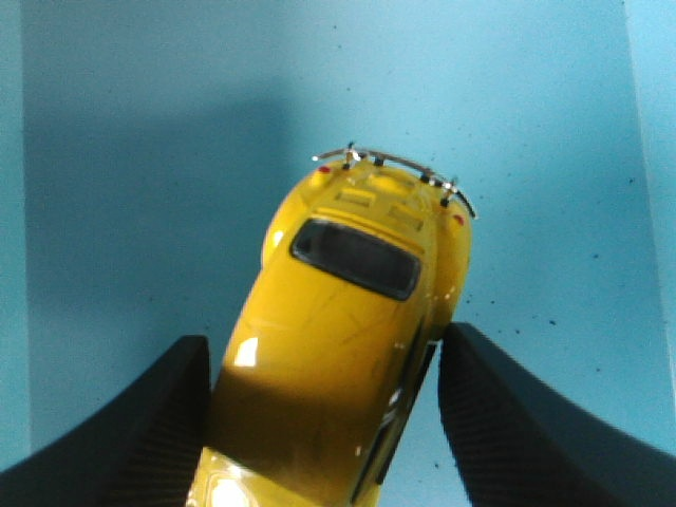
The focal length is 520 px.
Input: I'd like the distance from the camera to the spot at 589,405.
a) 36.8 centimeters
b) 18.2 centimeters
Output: b) 18.2 centimeters
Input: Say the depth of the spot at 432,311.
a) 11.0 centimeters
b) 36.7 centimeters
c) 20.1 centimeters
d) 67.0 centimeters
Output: a) 11.0 centimeters
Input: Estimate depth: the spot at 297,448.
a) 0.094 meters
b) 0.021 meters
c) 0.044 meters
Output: a) 0.094 meters
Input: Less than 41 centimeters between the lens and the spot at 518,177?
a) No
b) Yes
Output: b) Yes
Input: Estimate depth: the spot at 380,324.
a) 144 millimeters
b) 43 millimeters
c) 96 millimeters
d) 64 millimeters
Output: c) 96 millimeters
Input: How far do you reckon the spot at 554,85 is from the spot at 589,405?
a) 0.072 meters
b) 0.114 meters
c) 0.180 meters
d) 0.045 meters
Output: b) 0.114 meters
